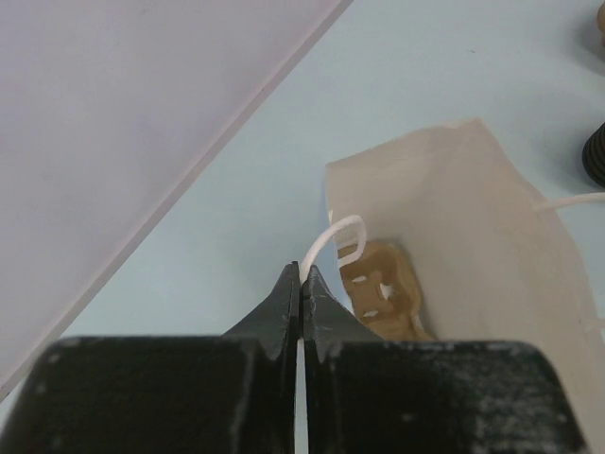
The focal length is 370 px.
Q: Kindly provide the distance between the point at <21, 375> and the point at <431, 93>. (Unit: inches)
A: 30.9 inches.
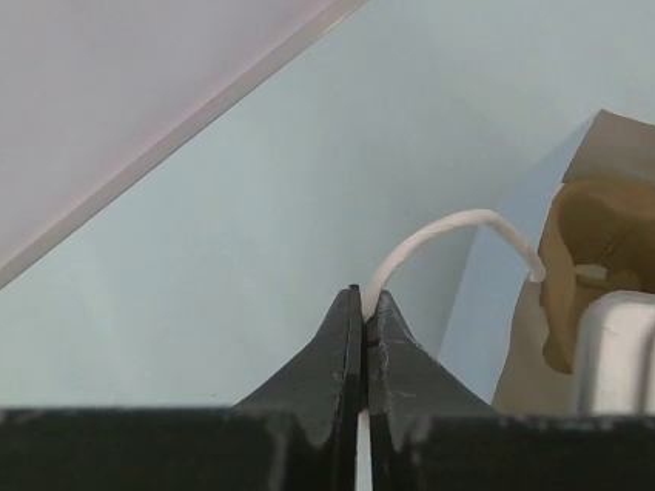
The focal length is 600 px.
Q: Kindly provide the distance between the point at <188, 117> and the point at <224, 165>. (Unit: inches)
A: 3.0 inches.
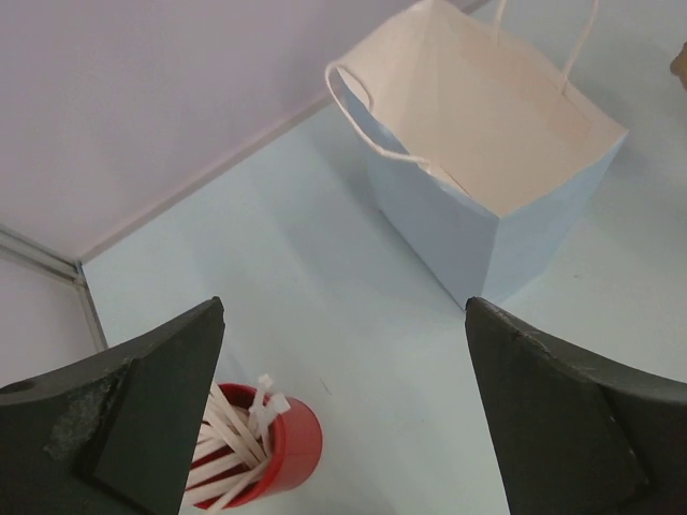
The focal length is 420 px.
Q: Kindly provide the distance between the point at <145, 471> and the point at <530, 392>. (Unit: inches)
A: 3.6 inches.
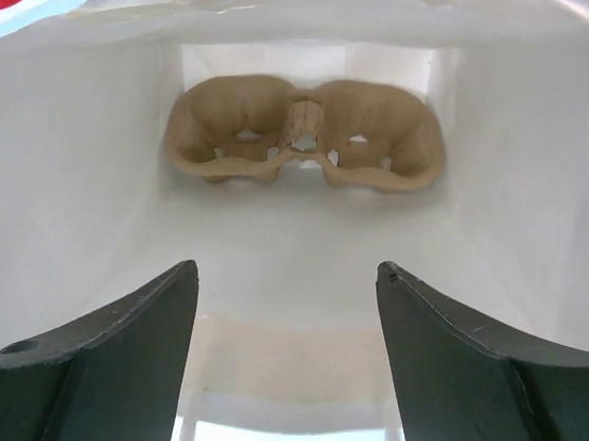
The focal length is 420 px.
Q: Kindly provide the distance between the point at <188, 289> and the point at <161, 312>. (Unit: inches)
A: 1.1 inches.
